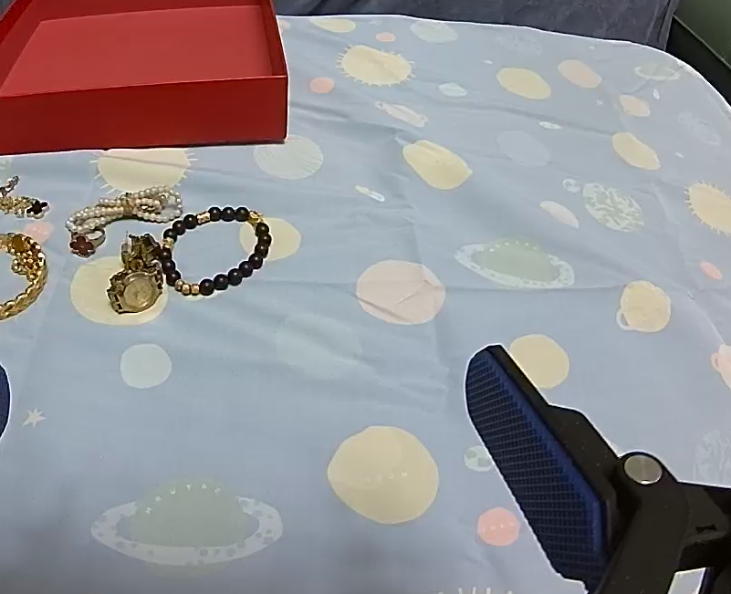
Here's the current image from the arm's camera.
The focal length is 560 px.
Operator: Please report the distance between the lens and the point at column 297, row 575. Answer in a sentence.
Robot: From the viewpoint of this photo, the point at column 297, row 575 is 8.0 in away.
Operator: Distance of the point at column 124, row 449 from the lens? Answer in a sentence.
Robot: The point at column 124, row 449 appears at a camera distance of 8.7 in.
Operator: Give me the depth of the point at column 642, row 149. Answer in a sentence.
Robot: The image puts the point at column 642, row 149 at a depth of 17.1 in.
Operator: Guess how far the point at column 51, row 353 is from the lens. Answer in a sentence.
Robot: The distance between the lens and the point at column 51, row 353 is 9.5 in.
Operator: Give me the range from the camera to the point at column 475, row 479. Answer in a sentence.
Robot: In camera coordinates, the point at column 475, row 479 has a depth of 9.5 in.
